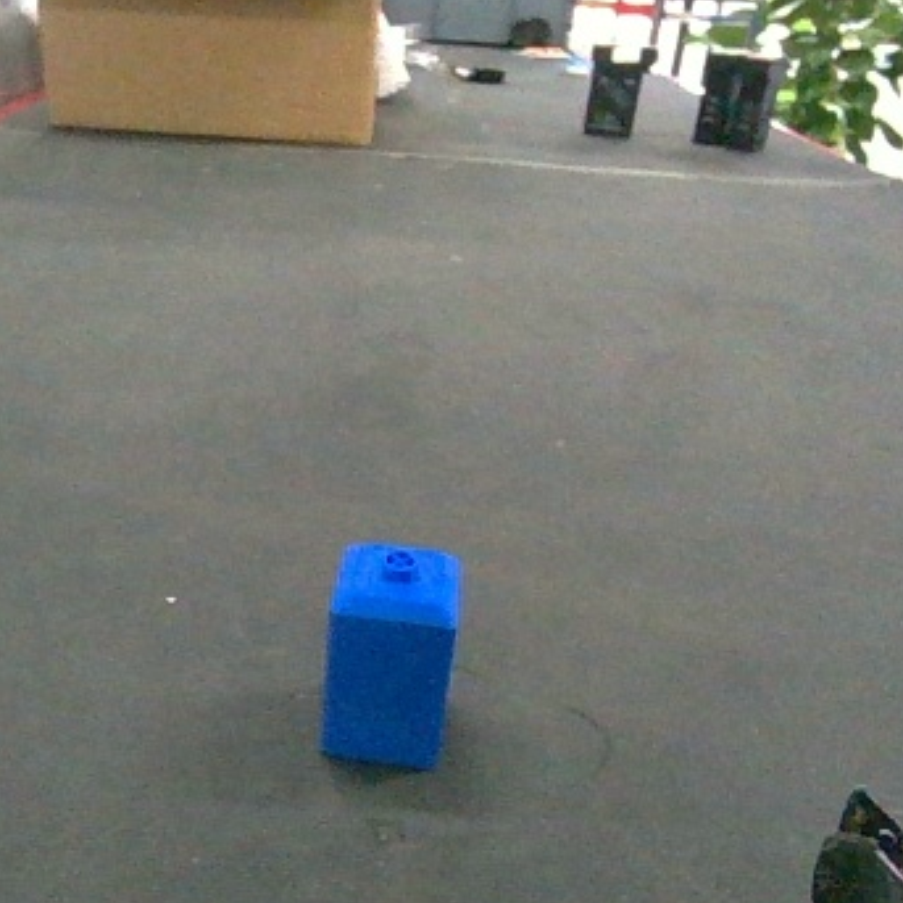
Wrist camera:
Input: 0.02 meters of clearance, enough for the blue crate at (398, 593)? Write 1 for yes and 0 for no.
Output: 0
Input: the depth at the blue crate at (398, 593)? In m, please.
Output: Approximately 0.373 meters.
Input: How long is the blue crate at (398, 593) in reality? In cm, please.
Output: Approximately 8.1 centimeters.
